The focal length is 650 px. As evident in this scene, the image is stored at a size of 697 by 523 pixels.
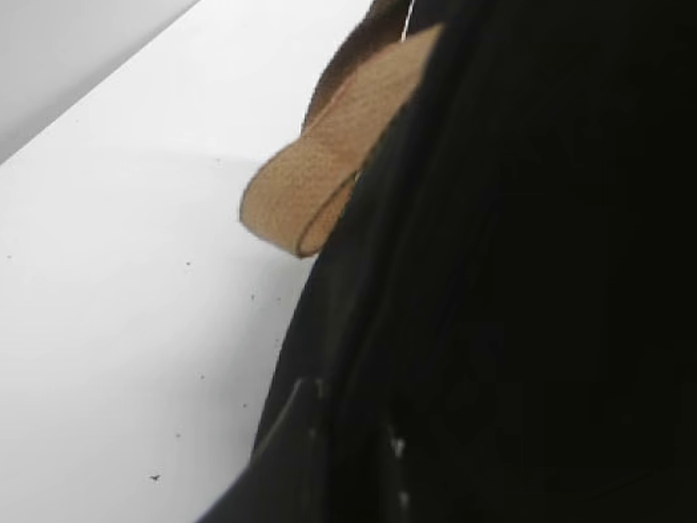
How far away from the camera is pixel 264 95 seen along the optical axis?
441 millimetres

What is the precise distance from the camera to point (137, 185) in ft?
1.150

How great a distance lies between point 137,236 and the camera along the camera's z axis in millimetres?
319

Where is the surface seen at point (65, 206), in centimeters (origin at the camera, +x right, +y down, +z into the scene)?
(-14.4, -2.8, 33.2)

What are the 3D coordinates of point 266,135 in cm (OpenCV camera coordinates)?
(-5.1, -7.8, 40.2)

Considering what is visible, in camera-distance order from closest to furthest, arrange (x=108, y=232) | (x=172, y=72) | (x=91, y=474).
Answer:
1. (x=91, y=474)
2. (x=108, y=232)
3. (x=172, y=72)

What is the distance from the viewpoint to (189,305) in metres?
0.287

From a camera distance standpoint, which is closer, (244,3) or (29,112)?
(29,112)

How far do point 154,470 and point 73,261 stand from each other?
12.1 cm

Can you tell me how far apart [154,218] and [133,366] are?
3.81 inches

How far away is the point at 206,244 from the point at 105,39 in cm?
23.4

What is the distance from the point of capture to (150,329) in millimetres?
274

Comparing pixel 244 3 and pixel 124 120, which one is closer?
pixel 124 120

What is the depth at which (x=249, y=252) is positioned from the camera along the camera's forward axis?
0.317 m

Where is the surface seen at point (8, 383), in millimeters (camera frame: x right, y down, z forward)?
(-129, 47, 249)

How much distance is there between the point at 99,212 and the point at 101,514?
0.167 meters

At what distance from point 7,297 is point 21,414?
0.065 m

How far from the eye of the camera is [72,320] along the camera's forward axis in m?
0.275

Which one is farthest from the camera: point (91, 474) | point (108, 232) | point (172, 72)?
point (172, 72)

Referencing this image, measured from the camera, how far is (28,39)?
15.26 inches

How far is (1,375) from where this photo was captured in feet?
0.824

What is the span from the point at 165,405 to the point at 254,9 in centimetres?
40.8
